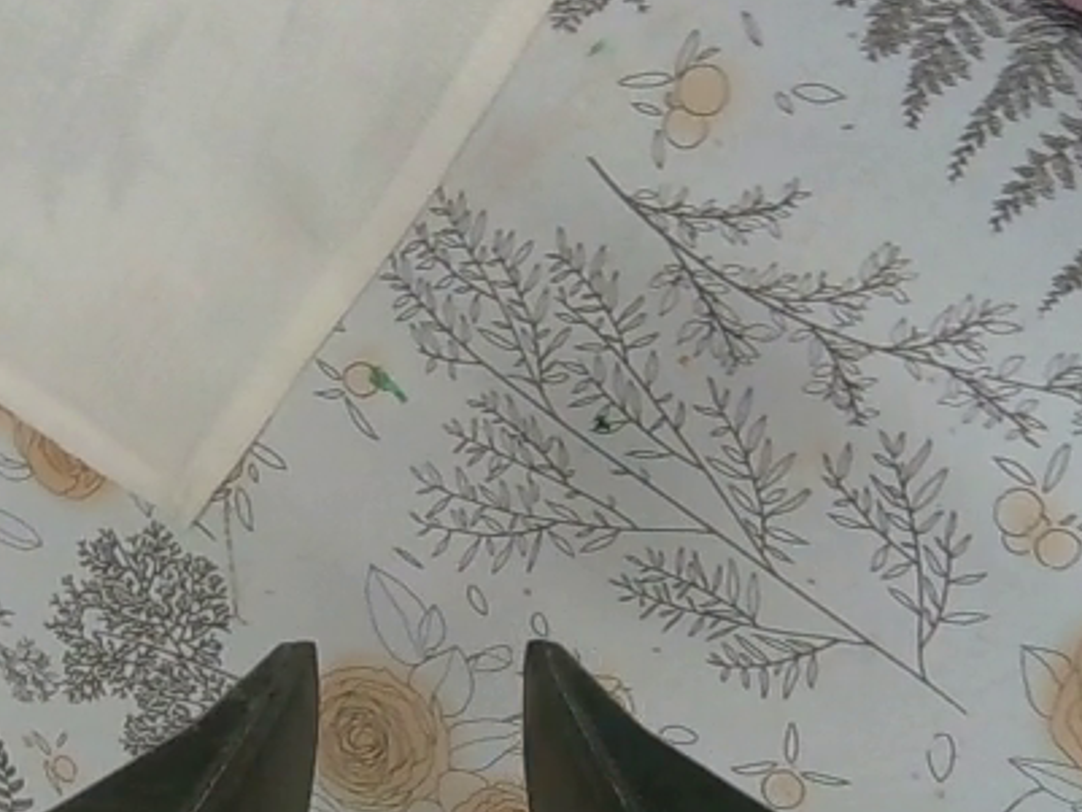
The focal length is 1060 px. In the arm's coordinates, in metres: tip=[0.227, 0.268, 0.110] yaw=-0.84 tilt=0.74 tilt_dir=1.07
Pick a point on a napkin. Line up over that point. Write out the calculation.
Napkin: pixel (98, 125)
Spot straight below the gripper: (545, 541)
Gap right in the image ≈ -0.107 m
Gap up in the image ≈ 0.095 m
Image right, in the arm's axes = (cos(yaw), sin(yaw)) = (cos(-0.84), sin(-0.84)) = (0.667, -0.745)
Image up, in the arm's axes = (-sin(yaw), cos(yaw)) = (0.745, 0.667)
Move = gap right × image right + gap up × image up = -0.107 × (0.667, -0.745) + 0.095 × (0.745, 0.667) = (-0.001, 0.143) m
Goal = tip + move = (0.227, 0.268) + (-0.001, 0.143) = (0.226, 0.411) m
Distance to move = √((-0.001)² + 0.143²) = 0.143 m
Already lined up (within 0.02 m)? 0.143 ≥ 0.02, so no
